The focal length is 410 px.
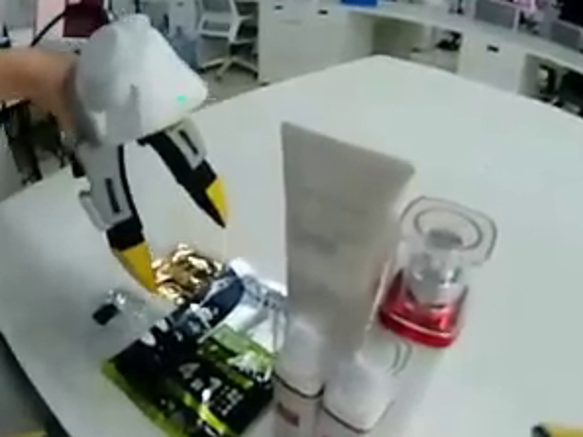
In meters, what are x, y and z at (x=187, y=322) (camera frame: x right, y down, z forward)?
(-0.082, 0.081, 0.311)

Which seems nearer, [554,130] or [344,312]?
[344,312]

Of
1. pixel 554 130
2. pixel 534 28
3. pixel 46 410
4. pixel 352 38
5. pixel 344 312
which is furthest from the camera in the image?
pixel 534 28

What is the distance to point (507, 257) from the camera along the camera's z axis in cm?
38.9

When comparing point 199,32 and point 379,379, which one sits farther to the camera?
point 199,32

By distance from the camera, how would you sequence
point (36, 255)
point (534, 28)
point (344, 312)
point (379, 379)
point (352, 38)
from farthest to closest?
1. point (534, 28)
2. point (352, 38)
3. point (36, 255)
4. point (344, 312)
5. point (379, 379)

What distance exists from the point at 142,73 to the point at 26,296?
0.840 ft

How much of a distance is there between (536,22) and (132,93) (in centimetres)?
385.5

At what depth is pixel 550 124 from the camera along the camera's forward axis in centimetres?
78.2

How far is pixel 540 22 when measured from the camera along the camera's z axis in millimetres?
2801

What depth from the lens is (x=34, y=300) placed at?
1.069ft

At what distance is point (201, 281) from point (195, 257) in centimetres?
3.5

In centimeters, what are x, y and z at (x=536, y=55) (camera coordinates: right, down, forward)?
(136.5, -94.7, 189.4)

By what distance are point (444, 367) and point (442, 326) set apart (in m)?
0.150

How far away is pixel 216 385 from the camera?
264 mm

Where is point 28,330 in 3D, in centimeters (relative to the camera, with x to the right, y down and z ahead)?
(-22.9, 9.2, 29.6)

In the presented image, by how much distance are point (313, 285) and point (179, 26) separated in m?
3.684

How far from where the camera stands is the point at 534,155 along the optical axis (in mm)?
618

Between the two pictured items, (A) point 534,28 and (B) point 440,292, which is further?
(A) point 534,28

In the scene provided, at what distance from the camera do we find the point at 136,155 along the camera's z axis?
22.21 inches

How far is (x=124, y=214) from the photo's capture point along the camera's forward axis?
282mm

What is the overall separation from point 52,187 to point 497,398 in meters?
0.563

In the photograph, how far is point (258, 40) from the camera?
10.357 ft
